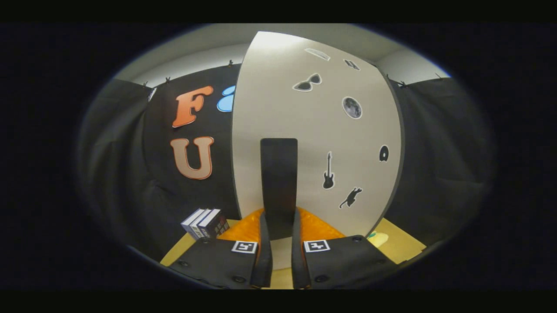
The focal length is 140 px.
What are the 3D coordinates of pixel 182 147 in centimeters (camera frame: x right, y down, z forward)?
(-61.2, -10.4, 72.1)

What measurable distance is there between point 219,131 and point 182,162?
1.087 feet

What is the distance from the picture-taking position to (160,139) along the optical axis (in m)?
0.71

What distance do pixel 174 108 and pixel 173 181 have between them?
22.66 inches

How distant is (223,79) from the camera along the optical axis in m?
0.72

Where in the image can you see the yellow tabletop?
(404, 245)

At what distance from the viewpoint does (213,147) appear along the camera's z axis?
73.6 cm

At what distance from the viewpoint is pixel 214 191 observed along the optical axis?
75.3cm

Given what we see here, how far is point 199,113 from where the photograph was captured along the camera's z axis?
72.1cm

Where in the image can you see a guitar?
(327, 174)

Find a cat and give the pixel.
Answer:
(350,198)

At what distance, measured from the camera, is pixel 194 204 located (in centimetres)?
74.7

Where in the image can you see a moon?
[352,107]

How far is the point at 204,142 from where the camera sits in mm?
728

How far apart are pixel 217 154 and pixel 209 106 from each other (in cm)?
34.8

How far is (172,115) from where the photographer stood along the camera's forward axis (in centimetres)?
70.5

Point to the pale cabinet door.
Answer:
[304, 131]

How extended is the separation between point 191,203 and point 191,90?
0.87 meters

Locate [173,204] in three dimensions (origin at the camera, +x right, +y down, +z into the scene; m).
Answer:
(-0.746, 0.334, 0.727)
